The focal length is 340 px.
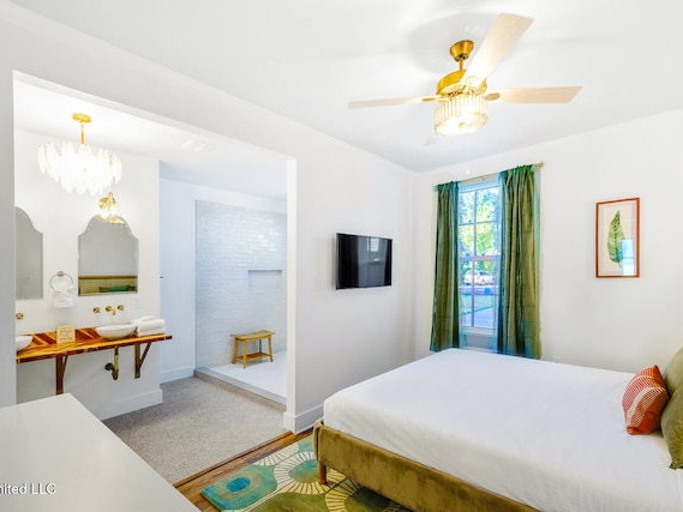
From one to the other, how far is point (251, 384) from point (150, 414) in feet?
3.33

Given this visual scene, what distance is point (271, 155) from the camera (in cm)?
275

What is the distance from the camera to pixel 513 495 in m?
1.48

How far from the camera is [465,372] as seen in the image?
8.47ft

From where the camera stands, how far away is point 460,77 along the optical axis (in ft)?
5.59

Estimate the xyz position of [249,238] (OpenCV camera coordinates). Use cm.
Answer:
(-138, -27, 509)

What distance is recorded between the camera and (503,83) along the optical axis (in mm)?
2207

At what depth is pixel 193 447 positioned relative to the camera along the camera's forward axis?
8.49ft

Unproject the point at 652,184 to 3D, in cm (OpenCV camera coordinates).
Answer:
(243, -56, 275)

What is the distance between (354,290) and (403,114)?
5.50 feet

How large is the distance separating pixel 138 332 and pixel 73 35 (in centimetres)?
231

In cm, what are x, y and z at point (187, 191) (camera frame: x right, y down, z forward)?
(-198, -83, 438)

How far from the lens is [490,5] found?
1566 millimetres

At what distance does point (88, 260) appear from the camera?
3132 mm

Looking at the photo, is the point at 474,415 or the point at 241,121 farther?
the point at 241,121

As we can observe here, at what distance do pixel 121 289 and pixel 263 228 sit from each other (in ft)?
7.53

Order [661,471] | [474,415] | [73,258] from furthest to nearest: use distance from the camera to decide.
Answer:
[73,258], [474,415], [661,471]

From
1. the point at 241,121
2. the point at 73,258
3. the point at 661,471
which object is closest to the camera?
the point at 661,471

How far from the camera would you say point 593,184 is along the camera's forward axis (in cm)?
303

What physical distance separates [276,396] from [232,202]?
275cm

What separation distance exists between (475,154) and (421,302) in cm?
176

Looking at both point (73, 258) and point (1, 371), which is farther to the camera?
point (73, 258)

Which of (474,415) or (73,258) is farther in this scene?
(73,258)
